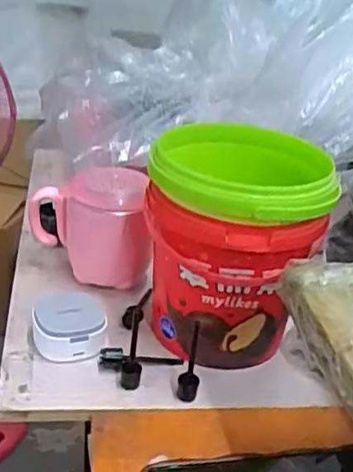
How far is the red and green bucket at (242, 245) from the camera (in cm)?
48.8
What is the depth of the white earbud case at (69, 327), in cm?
48.4
